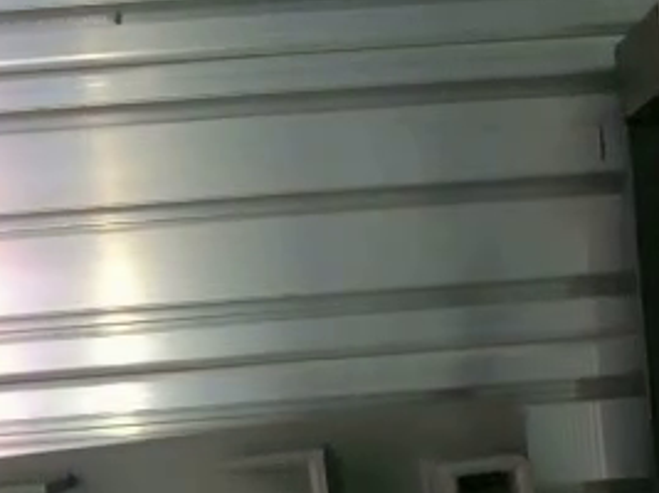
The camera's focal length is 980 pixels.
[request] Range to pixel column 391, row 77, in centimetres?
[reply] Pixel column 391, row 77 sits about 38.7 centimetres away.
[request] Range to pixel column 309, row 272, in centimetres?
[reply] Pixel column 309, row 272 sits about 37.4 centimetres away.
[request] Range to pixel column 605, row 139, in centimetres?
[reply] Pixel column 605, row 139 sits about 38.7 centimetres away.
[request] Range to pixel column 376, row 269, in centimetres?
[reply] Pixel column 376, row 269 sits about 37.6 centimetres away.
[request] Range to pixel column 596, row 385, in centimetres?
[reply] Pixel column 596, row 385 sits about 37.4 centimetres away.
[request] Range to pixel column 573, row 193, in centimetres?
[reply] Pixel column 573, row 193 sits about 38.4 centimetres away.
